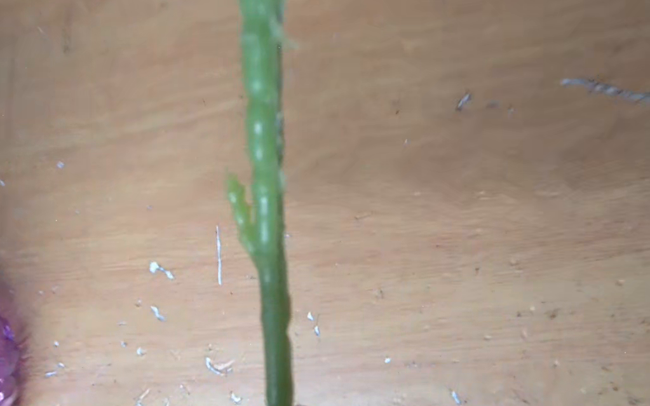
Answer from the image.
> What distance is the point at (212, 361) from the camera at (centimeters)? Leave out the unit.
24
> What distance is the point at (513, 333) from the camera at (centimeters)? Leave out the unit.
22
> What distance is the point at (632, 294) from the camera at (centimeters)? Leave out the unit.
22
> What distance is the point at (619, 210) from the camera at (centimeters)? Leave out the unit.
22
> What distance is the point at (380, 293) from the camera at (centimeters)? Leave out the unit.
23
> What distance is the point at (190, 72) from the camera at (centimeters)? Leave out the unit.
25
